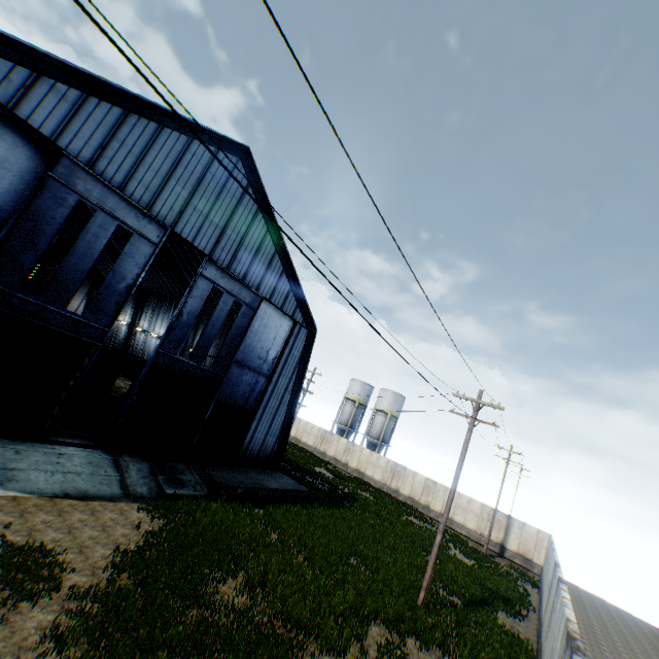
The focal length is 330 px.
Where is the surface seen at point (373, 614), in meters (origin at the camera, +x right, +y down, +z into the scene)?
(1.55, 10.06, 11.65)

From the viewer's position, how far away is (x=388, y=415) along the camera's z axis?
49.0 metres

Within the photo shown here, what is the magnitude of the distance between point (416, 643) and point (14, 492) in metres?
14.4

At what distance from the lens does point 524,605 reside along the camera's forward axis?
19.5m

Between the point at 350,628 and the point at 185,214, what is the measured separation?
1795cm

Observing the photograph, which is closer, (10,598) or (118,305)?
(10,598)

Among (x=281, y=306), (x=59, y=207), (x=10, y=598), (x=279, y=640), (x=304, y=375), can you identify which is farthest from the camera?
(x=304, y=375)

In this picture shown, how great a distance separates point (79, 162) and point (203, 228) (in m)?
5.63

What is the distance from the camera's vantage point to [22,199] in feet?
40.0

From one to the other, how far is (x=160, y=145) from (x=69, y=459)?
14.0 m

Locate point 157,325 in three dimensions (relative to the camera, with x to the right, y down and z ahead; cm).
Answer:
(-2090, -44, 3994)

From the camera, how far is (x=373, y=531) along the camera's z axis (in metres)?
20.5

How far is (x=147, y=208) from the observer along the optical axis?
15102 mm

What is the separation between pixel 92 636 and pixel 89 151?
1549 centimetres

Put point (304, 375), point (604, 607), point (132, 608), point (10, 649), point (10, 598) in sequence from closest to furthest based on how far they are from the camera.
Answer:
point (10, 649) < point (10, 598) < point (132, 608) < point (304, 375) < point (604, 607)

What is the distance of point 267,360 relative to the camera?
22.6 m

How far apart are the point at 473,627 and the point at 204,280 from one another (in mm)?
20789

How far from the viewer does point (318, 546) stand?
15.6m

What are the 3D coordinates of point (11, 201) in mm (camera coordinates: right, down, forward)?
(-11554, -4663, 11984)

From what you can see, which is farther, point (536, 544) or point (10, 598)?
point (536, 544)

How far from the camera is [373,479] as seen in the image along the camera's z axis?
133 ft

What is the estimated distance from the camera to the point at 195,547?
11.0 m

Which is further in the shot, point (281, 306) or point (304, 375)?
point (304, 375)
